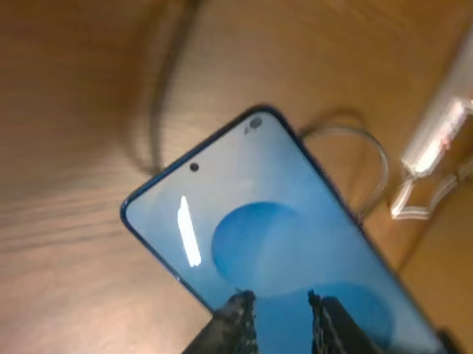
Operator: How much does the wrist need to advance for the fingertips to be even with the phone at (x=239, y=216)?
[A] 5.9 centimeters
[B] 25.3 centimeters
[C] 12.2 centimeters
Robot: [A] 5.9 centimeters
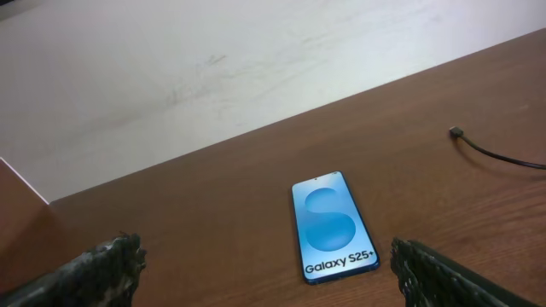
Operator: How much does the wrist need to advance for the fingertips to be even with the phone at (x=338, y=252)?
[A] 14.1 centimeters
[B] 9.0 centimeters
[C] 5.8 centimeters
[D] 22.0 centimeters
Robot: [A] 14.1 centimeters
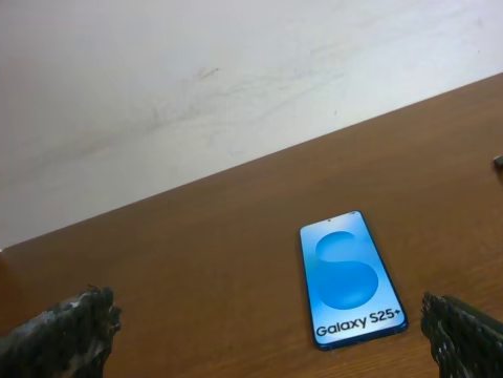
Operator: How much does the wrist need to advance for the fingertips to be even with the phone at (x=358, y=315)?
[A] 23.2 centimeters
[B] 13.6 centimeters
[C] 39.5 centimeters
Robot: [B] 13.6 centimeters
